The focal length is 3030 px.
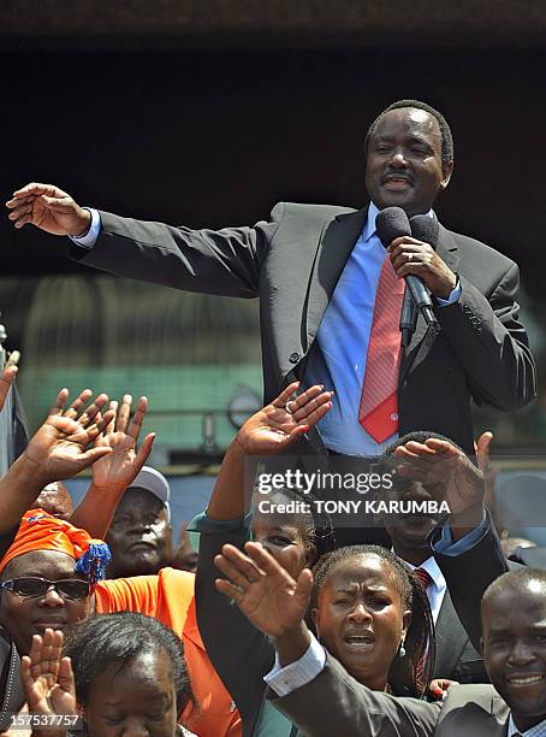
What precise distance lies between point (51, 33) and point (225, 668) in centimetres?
540

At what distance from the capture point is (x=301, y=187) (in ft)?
38.7

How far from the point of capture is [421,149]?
24.5ft

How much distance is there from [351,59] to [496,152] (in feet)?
2.21

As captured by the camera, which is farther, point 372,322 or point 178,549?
point 178,549

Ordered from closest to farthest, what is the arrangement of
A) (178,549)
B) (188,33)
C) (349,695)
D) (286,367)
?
(349,695)
(286,367)
(178,549)
(188,33)

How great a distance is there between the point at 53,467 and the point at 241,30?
5.04 metres

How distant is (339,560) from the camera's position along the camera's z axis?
22.2 ft

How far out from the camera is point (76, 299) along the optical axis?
11574 millimetres

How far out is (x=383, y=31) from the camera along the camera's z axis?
1166 cm

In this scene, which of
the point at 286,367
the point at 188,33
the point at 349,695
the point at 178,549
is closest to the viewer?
the point at 349,695

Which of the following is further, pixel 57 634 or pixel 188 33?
pixel 188 33

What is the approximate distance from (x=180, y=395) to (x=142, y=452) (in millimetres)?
3772

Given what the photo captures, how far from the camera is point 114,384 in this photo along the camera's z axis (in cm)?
1133

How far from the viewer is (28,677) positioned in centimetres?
616

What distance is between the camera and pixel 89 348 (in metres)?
11.5

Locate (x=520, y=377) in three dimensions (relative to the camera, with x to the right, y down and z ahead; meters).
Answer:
(0.58, 0.02, 7.16)

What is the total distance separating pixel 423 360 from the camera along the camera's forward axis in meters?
7.19

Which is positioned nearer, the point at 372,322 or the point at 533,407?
the point at 372,322

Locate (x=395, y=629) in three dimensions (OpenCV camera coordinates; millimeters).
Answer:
(266, 568, 6602)

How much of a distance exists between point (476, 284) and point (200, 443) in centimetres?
388

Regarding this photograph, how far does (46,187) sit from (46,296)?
440 cm

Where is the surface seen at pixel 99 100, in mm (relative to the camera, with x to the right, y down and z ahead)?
(-675, -1040, 11766)
